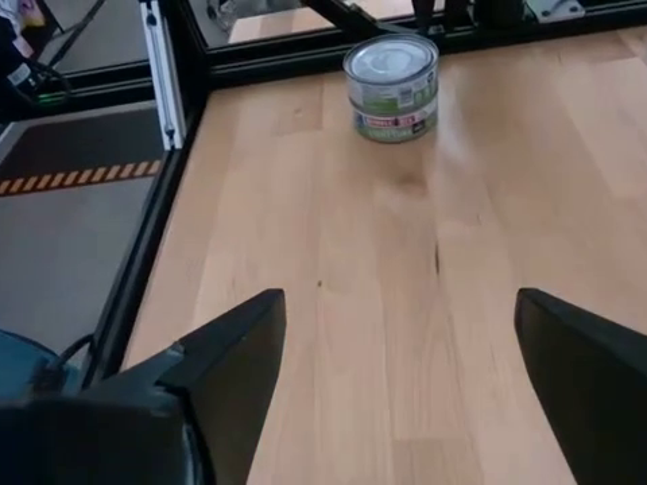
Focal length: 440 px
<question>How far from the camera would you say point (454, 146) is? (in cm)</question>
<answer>40.5 cm</answer>
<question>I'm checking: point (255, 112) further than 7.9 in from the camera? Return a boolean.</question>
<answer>True</answer>
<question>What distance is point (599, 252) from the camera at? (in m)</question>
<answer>0.304 m</answer>
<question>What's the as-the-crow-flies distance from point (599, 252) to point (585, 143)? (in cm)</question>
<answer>12.3 cm</answer>
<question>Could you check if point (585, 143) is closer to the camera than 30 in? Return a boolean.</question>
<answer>True</answer>
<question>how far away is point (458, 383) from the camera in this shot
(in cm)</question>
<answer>26.8 cm</answer>
